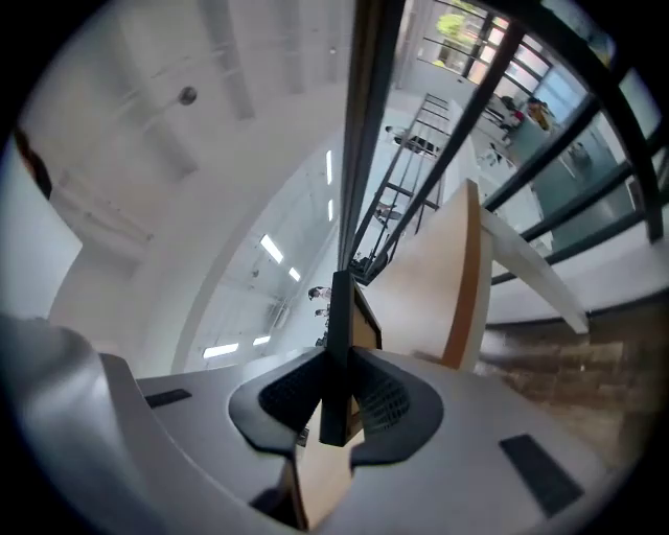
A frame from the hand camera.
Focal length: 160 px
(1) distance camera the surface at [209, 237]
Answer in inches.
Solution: 57.2 inches.
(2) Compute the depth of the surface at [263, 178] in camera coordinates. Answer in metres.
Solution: 1.733 metres.
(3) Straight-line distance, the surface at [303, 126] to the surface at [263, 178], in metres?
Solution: 1.428 metres.
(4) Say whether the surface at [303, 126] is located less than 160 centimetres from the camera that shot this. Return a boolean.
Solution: False
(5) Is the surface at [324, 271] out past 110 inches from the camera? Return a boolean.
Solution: True
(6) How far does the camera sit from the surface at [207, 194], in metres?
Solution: 1.577 metres.
